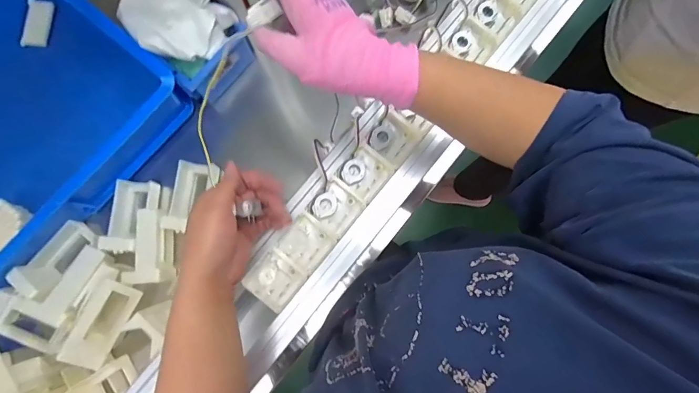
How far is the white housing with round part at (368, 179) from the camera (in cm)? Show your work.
Endpoints: (376, 157), (349, 192)
True size ~ 5.1 cm
Size in the image = sqrt((376 - 349)**2 + (192 - 157)**2) = 44 px
Focal length ~ 380 px
Distance from the camera = focal length * true size / size in the image = 380 * 5.1 / 44 = 44.0 cm
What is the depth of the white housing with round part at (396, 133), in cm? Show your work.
Endpoints: (372, 125), (407, 156)
True size ~ 5.4 cm
Size in the image = sqrt((407 - 372)**2 + (156 - 125)**2) = 47 px
Distance from the camera = focal length * true size / size in the image = 380 * 5.4 / 47 = 43.7 cm
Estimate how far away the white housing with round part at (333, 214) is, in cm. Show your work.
Endpoints: (351, 194), (322, 229)
True size ~ 5.0 cm
Size in the image = sqrt((351 - 322)**2 + (229 - 194)**2) = 45 px
Distance from the camera = focal length * true size / size in the image = 380 * 5.0 / 45 = 42.2 cm
